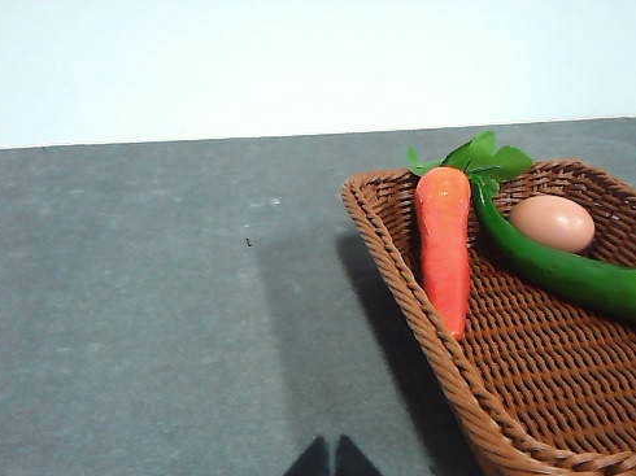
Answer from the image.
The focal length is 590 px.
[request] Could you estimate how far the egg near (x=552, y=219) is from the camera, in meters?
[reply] That's 0.403 meters.
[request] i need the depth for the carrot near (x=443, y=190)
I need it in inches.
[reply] Estimated at 15.3 inches.
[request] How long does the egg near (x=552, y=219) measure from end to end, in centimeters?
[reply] Roughly 5.6 centimeters at its longest.
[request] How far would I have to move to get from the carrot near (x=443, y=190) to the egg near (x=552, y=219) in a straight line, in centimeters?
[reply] ~8.0 centimeters
